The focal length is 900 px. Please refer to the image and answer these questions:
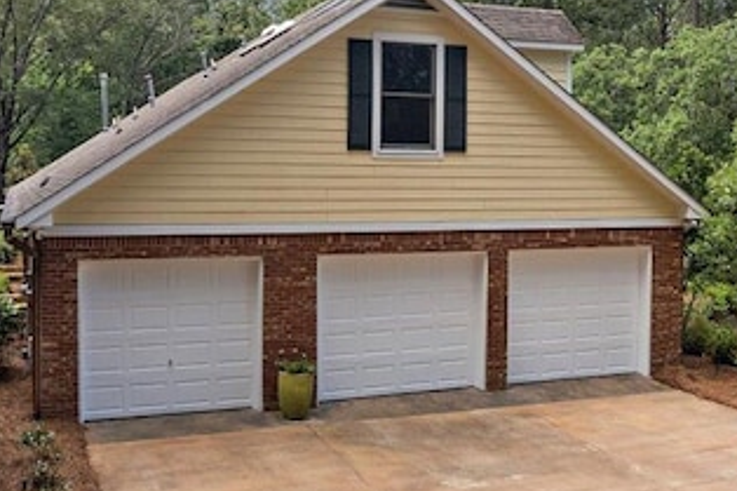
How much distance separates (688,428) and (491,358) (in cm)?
307

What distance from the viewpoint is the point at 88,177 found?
36.1ft

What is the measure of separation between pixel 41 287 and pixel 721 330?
36.2ft

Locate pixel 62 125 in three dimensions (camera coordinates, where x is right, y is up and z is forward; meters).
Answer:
(-13.06, 5.19, 39.13)

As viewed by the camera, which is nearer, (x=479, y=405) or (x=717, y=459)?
(x=717, y=459)

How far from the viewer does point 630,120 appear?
26.6 metres

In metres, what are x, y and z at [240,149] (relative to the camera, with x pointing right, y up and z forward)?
(-1.69, 1.30, 12.03)

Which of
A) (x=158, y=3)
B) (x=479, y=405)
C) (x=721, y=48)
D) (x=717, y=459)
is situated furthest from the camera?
(x=158, y=3)

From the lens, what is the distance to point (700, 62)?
23841mm

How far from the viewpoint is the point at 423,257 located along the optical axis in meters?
13.3

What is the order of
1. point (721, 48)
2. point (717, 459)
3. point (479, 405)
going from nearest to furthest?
point (717, 459)
point (479, 405)
point (721, 48)

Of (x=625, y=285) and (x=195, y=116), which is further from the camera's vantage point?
(x=625, y=285)

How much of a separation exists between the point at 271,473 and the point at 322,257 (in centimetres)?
352

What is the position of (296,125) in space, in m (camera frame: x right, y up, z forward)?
(-0.97, 1.65, 12.28)

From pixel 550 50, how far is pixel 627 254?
5.76m

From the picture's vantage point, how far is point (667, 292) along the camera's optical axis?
14.4 m

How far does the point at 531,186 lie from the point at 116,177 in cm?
597

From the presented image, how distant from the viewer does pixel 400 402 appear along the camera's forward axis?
12.8m

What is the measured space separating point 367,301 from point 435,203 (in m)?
1.73

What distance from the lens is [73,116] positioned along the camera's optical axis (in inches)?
1550

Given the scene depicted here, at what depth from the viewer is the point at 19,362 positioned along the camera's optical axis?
1442 centimetres

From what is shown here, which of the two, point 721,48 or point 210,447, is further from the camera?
point 721,48

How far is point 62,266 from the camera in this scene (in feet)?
37.4
